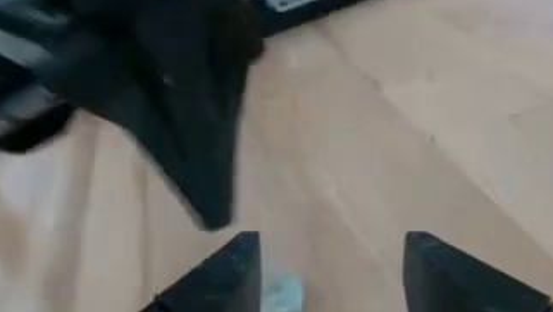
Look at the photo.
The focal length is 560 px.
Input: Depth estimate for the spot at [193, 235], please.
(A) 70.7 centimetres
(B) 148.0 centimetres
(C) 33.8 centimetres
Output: (C) 33.8 centimetres
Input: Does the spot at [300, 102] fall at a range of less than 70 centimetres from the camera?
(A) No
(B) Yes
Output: (B) Yes
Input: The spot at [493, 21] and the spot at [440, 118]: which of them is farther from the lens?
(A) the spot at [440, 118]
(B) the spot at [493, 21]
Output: (B) the spot at [493, 21]
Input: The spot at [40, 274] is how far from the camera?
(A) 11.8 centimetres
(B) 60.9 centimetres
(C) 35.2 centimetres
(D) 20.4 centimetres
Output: (C) 35.2 centimetres
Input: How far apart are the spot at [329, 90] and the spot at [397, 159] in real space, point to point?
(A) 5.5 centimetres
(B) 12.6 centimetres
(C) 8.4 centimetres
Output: (B) 12.6 centimetres
